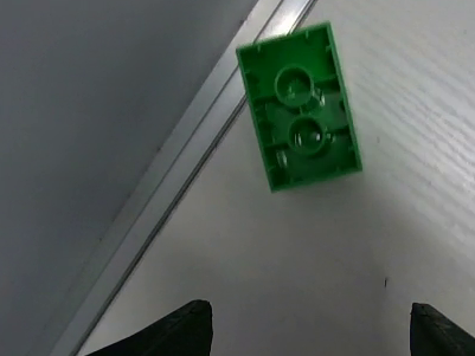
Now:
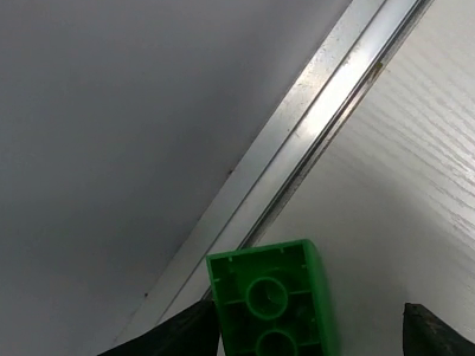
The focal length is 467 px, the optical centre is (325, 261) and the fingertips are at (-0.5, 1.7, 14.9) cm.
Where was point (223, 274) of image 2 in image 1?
[249, 71]
